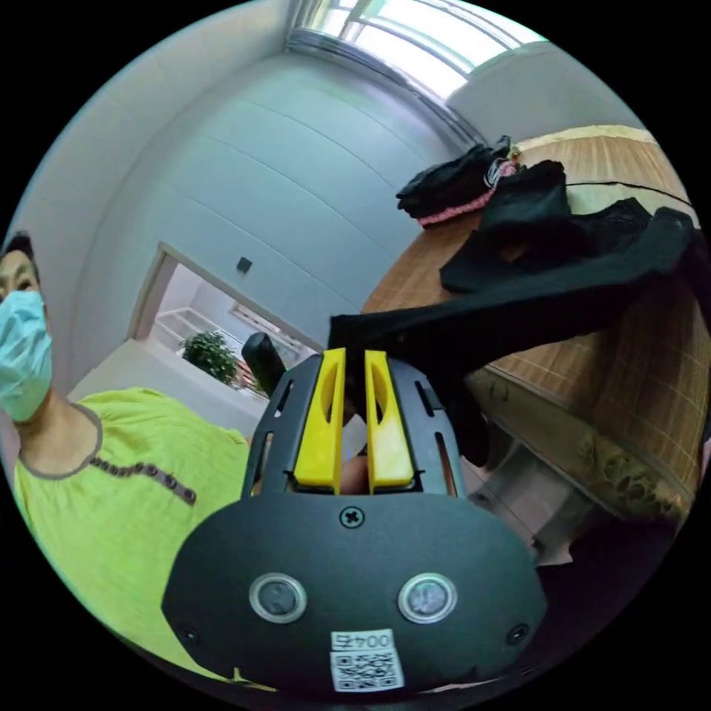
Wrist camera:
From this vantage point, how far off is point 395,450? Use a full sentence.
Relative to the camera, point 395,450 sits at a depth of 6.7 centimetres.
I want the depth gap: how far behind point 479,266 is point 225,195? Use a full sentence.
Compared with point 479,266, point 225,195 is farther from the lens by 59.1 centimetres.
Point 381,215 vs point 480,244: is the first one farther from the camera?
Yes
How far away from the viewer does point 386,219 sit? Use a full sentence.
Measured from the camera, point 386,219 is 148.8 centimetres away.
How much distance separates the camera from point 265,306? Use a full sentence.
The range from the camera to point 265,306 is 153.4 centimetres.
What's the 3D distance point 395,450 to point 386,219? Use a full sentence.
As the crow flies, point 395,450 to point 386,219 is 189.4 centimetres.
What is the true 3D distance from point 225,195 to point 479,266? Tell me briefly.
Straight-line distance, point 225,195 to point 479,266: 178.6 centimetres.
